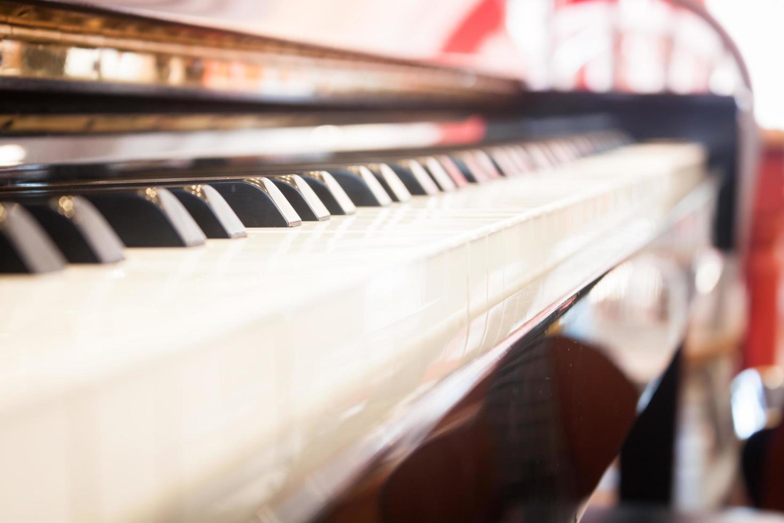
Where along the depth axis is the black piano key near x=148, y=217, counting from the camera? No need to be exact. About 67 centimeters.
